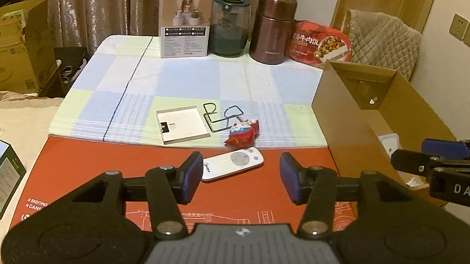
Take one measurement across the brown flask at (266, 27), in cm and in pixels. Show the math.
Real size ≈ 11.6 cm
Edges: (253, 24), (292, 33)
Apparent size = √((292 − 253)² + (33 − 24)²) = 40 px
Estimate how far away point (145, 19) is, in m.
1.438
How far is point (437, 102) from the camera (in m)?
0.815
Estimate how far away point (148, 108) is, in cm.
48.7
